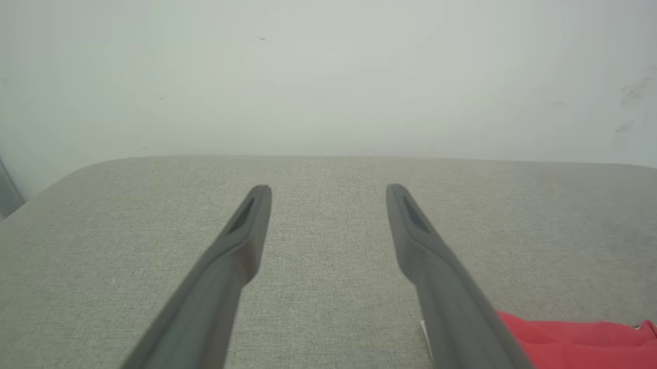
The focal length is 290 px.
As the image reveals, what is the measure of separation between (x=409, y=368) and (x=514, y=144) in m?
0.66

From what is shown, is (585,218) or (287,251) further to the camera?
(585,218)

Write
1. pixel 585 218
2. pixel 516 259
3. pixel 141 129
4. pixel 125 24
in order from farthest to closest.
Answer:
pixel 141 129, pixel 125 24, pixel 585 218, pixel 516 259

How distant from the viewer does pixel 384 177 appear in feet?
1.38

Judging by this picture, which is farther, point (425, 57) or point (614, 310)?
point (425, 57)

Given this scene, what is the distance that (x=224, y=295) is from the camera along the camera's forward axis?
68mm

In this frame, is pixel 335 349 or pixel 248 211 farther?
pixel 335 349

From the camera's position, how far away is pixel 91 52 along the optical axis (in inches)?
21.68

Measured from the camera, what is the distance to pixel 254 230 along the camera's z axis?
0.08 metres

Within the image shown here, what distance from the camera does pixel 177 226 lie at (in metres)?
0.32

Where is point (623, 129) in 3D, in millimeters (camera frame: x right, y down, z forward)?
(733, -135, 668)

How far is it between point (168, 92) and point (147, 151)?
15.6 cm

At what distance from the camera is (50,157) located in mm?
668

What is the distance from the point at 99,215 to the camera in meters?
0.34

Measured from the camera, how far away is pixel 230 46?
0.55m

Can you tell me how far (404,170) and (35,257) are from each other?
1.467 ft

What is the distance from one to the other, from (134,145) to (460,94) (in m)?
0.73

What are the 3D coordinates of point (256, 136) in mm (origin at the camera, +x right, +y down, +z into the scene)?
(-160, -107, 651)

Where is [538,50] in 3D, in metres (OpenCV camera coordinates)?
(0.437, -0.280, 0.570)

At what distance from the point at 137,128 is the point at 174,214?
0.41 metres

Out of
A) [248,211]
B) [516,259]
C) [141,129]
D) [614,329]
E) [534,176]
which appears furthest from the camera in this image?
[141,129]

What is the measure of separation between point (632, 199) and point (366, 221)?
0.40 meters

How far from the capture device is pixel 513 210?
0.36 metres
